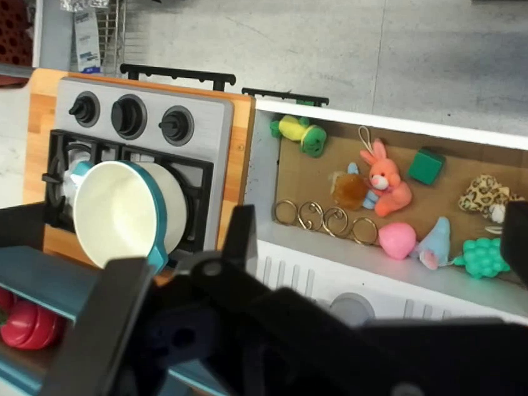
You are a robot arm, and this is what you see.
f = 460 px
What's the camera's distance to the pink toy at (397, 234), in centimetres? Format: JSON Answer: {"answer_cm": 53.9}
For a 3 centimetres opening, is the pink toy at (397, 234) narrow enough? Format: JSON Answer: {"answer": false}
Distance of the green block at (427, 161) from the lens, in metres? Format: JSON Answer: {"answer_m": 0.515}
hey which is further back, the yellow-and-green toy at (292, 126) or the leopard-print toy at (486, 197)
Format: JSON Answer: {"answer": "yellow-and-green toy"}
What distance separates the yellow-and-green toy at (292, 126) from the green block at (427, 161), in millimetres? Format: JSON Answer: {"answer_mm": 173}
